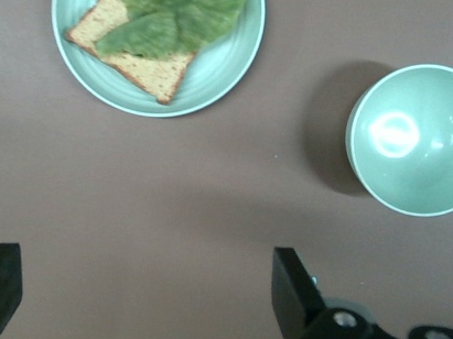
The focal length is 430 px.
What's the left-right and up-down distance between where the gripper is pointing and the green bowl located at x=424, y=129?
A. left: 25 centimetres and up: 2 centimetres
B. right: 25 centimetres and up: 2 centimetres
C. right: 25 centimetres and down: 2 centimetres
D. left: 25 centimetres and down: 2 centimetres
B. right: 25 centimetres and up: 2 centimetres
If the hand keeps moving straight where it points, how far until the fingertips are level with the green bowl located at x=424, y=129?
A. 13 centimetres
B. 25 centimetres
C. 6 centimetres
D. 3 centimetres
B. 25 centimetres
